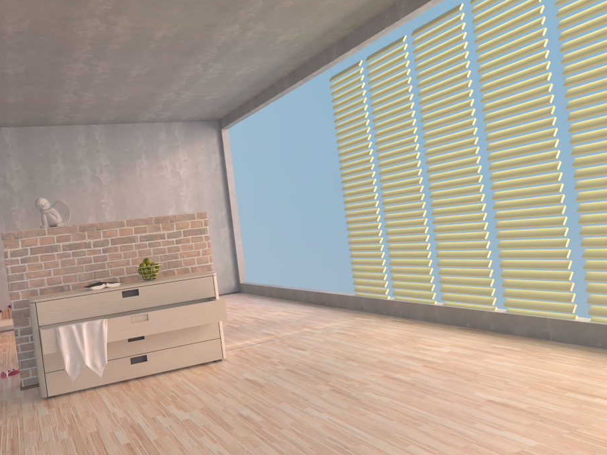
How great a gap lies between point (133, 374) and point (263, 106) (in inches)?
164

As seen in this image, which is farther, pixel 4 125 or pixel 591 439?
pixel 4 125

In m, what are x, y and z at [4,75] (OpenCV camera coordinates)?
(-2.61, -1.33, 5.17)

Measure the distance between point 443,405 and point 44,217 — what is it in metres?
2.95

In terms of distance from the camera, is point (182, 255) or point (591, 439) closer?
point (591, 439)

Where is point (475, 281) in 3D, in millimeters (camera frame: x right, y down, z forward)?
(1204, 382, 4148)

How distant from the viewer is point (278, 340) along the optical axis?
4.57 metres

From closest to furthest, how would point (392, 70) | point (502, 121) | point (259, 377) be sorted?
point (259, 377), point (502, 121), point (392, 70)

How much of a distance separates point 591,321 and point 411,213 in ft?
5.64

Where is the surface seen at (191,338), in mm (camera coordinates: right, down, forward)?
(-757, 748, 3969)

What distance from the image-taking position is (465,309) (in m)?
4.21

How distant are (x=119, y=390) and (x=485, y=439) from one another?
229 centimetres

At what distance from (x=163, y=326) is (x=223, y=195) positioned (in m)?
4.87

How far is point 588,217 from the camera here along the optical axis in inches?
130

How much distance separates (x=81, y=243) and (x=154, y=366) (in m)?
1.02

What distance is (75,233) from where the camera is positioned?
13.5ft

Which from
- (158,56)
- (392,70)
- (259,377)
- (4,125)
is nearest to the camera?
(259,377)

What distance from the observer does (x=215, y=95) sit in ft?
22.5

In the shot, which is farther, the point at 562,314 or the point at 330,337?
the point at 330,337

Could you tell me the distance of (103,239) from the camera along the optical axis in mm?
4183

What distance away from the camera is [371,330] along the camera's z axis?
454 cm

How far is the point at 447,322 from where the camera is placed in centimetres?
441

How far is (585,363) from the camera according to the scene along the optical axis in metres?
3.02
